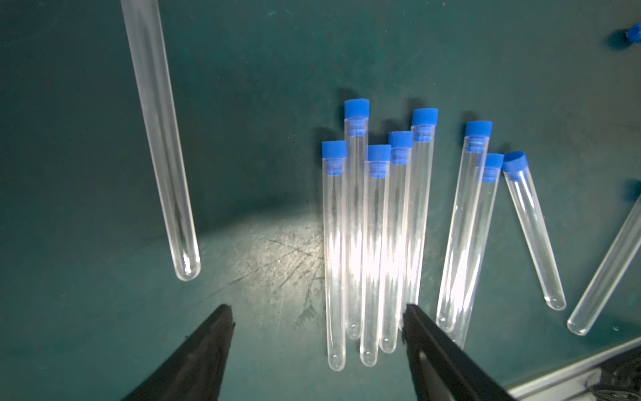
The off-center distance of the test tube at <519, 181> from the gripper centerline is 16.2 cm right.
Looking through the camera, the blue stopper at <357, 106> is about 13.6 cm away.
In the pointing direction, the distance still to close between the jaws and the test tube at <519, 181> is 10.2 cm.
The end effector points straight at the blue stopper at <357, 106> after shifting 2.4 cm right and 7.2 cm up.
